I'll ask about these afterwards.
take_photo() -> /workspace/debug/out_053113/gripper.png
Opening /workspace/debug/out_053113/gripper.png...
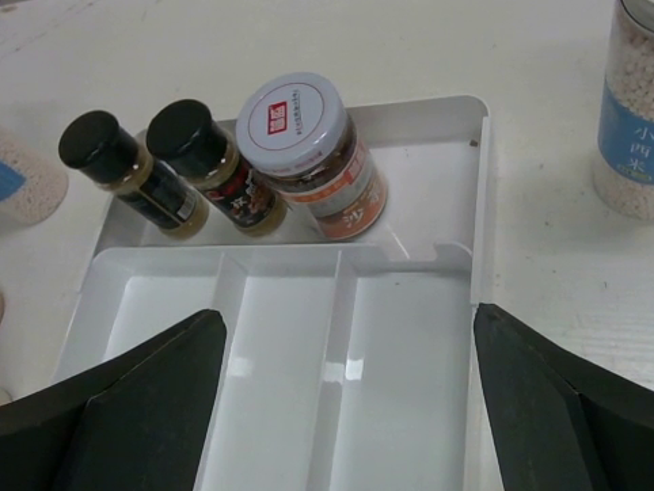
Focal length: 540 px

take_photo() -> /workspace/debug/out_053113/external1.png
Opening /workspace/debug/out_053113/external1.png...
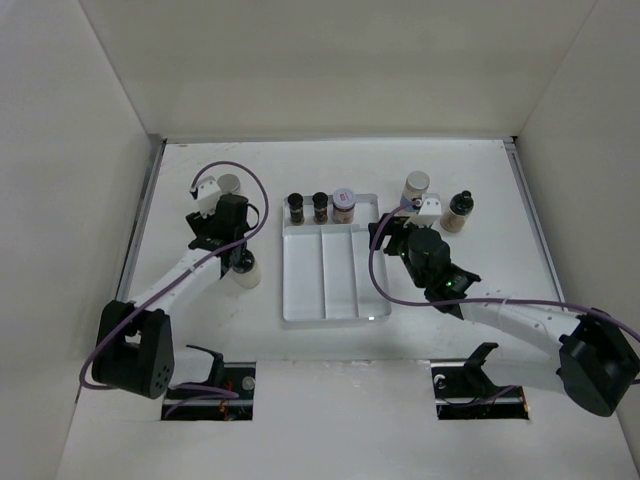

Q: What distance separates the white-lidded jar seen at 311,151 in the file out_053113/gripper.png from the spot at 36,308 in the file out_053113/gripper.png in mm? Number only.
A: 291
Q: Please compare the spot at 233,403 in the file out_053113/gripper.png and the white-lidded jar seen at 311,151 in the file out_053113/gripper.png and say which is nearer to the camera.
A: white-lidded jar seen at 311,151 in the file out_053113/gripper.png
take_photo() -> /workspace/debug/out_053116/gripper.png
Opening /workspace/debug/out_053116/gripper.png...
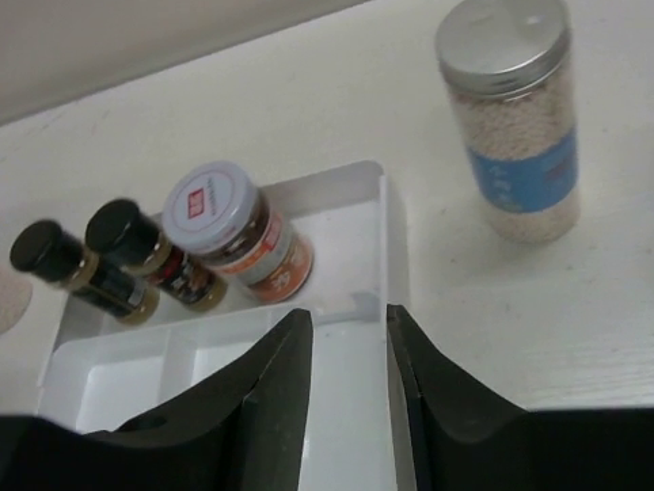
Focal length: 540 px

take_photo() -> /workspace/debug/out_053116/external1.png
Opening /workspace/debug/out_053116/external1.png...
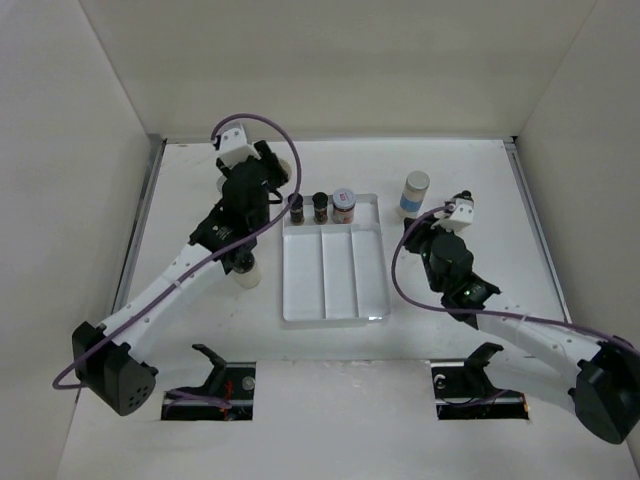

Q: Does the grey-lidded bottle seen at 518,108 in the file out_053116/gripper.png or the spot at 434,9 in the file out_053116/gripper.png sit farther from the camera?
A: spot at 434,9 in the file out_053116/gripper.png
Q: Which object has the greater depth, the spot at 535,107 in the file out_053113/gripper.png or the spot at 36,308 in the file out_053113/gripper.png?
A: spot at 36,308 in the file out_053113/gripper.png
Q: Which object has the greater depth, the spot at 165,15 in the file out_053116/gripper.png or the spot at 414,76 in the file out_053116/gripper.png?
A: spot at 165,15 in the file out_053116/gripper.png
